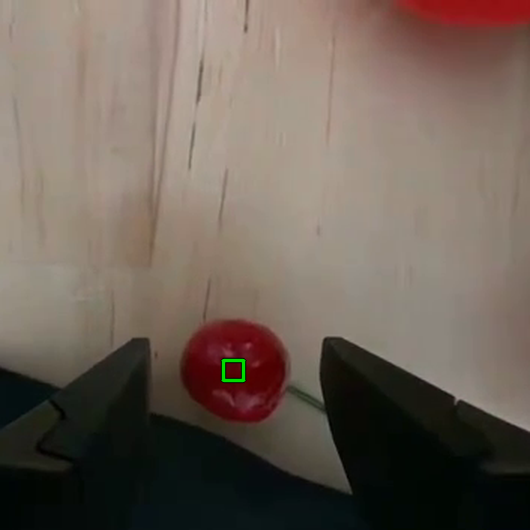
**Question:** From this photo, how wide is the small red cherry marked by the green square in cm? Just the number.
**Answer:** 2.4

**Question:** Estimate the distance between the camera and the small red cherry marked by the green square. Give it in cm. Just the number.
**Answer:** 10.7

